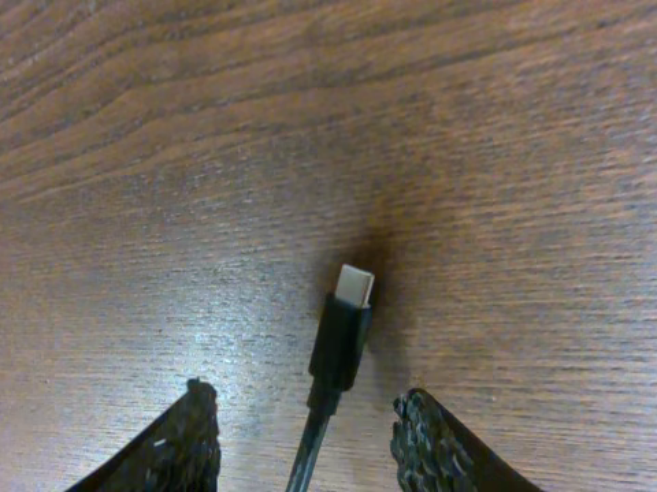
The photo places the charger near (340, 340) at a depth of 9 centimeters.
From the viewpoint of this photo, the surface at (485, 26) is 7 centimeters away.
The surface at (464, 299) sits 9 centimeters from the camera.
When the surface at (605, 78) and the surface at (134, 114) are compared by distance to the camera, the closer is the surface at (605, 78).
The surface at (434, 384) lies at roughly 10 centimeters from the camera.
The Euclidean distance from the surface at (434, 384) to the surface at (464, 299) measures 2 centimeters.
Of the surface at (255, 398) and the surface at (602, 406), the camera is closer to the surface at (602, 406).
